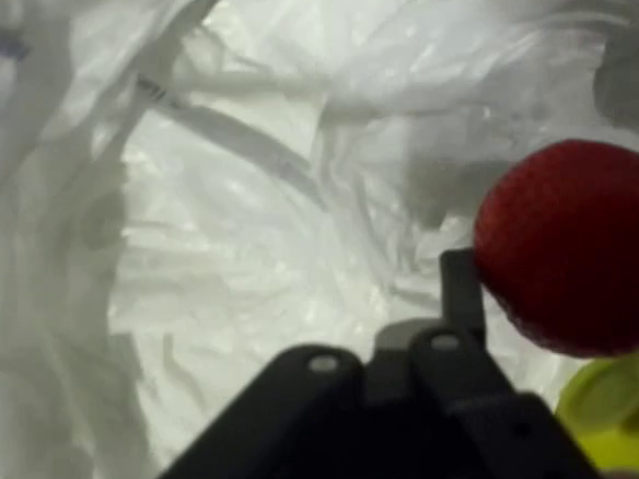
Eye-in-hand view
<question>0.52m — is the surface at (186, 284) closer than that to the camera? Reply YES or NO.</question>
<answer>YES</answer>
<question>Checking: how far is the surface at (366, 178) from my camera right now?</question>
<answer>212mm</answer>
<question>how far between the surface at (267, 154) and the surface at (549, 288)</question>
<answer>88mm</answer>
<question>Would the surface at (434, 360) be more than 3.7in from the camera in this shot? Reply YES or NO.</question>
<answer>YES</answer>
